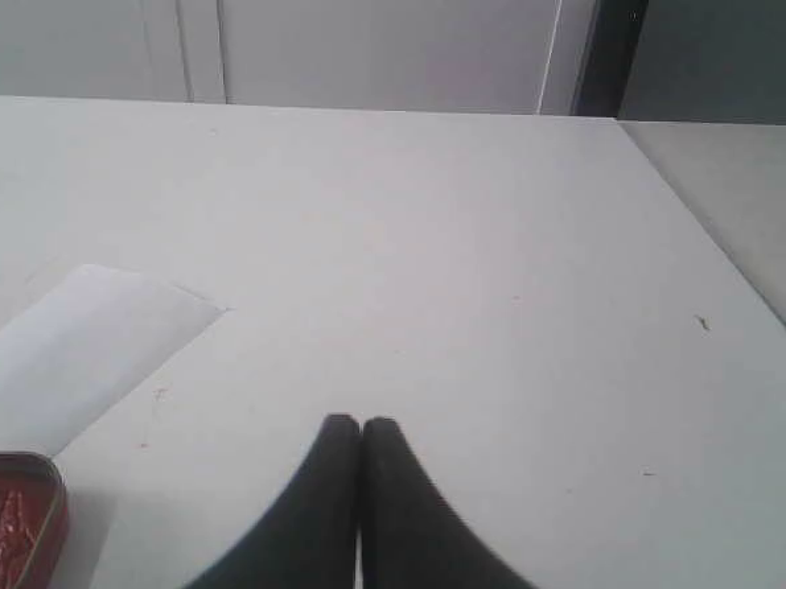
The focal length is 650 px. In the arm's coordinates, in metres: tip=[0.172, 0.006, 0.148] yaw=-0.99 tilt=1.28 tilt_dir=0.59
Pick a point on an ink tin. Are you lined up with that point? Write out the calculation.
Ink tin: pixel (57, 509)
Spot straight below the gripper: below the picture
Gap right in the picture ≈ -0.126 m
Gap up in the picture ≈ 0.085 m
Picture right, in the arm's axes = (cos(yaw), sin(yaw)) = (cos(-0.99), sin(-0.99)) = (0.549, -0.836)
Picture up, in the arm's axes = (-sin(yaw), cos(yaw)) = (0.836, 0.549)
Move = gap right × picture right + gap up × picture up = -0.126 × (0.549, -0.836) + 0.085 × (0.836, 0.549) = (0.002, 0.152) m
New position = tip + move = (0.172, 0.006) + (0.002, 0.152) = (0.174, 0.158) m
Length of the move = √(0.002² + 0.152²) = 0.152 m
Lined up (within 0.02 m)? 0.152 ≥ 0.02, so no
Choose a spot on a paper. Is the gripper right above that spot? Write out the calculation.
Paper: pixel (73, 350)
Spot straight below the gripper: below the picture
Gap right in the picture ≈ -0.164 m
Gap up in the picture ≈ 0.197 m
Picture right, in the arm's axes = (cos(yaw), sin(yaw)) = (cos(-0.99), sin(-0.99)) = (0.549, -0.836)
Picture up, in the arm's axes = (-sin(yaw), cos(yaw)) = (0.836, 0.549)
Move = gap right × picture right + gap up × picture up = -0.164 × (0.549, -0.836) + 0.197 × (0.836, 0.549) = (0.075, 0.245) m
New position = tip + move = (0.172, 0.006) + (0.075, 0.245) = (0.247, 0.251) m
Length of the move = √(0.075² + 0.245²) = 0.256 m
Lined up (within 0.02 m)? 0.256 ≥ 0.02, so no
